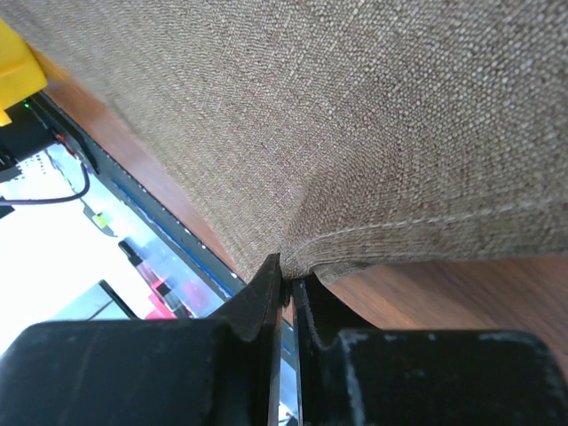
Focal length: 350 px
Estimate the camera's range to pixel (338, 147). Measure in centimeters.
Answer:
Depth: 11 cm.
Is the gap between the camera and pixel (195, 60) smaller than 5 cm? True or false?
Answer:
False
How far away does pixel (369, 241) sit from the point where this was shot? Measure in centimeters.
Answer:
Roughly 11 cm.
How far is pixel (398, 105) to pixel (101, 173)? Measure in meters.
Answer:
0.47 m or so.
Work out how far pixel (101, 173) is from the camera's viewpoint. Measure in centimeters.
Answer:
Somewhere near 46 cm.
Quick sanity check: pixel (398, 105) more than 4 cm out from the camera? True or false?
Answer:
True
